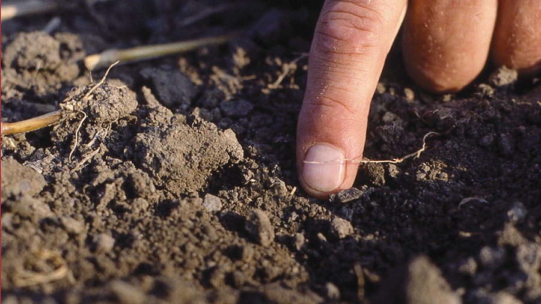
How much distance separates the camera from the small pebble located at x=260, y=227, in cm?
11.2 cm.
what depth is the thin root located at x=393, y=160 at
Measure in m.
0.132 m.
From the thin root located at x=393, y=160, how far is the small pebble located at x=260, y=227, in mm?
44 mm.
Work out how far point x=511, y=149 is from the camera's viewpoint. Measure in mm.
131 mm.
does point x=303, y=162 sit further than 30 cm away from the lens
Nope.
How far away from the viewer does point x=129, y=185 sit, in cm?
11.8 cm.
